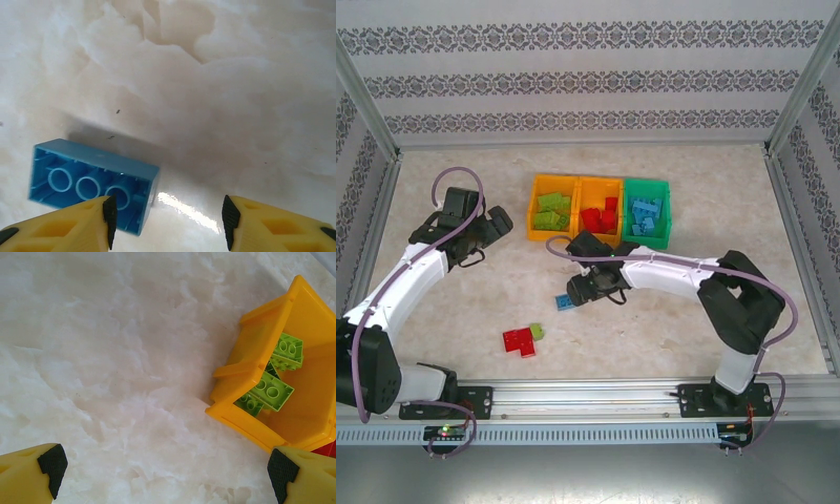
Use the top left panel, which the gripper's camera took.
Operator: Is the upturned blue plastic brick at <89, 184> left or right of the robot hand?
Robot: left
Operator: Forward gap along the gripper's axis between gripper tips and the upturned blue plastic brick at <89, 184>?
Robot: 1.7 cm
